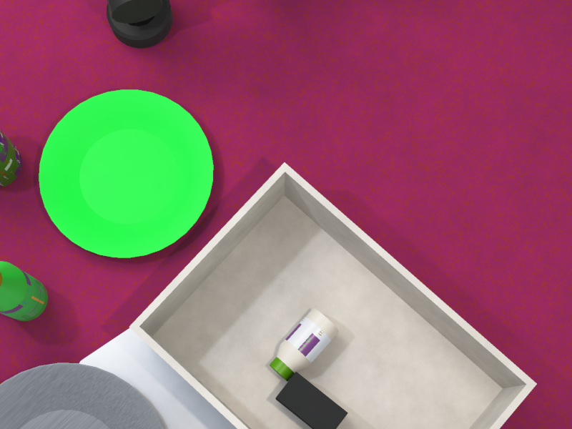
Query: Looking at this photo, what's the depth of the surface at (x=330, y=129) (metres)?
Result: 1.26 meters
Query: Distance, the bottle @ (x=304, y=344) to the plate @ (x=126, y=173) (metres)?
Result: 0.32 meters
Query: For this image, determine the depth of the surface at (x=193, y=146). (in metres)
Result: 1.23 meters
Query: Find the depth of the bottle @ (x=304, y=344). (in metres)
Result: 1.15 meters
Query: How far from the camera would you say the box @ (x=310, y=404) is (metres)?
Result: 1.12 meters
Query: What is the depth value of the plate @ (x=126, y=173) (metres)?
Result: 1.24 meters
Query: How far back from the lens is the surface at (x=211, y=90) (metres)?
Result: 1.27 meters
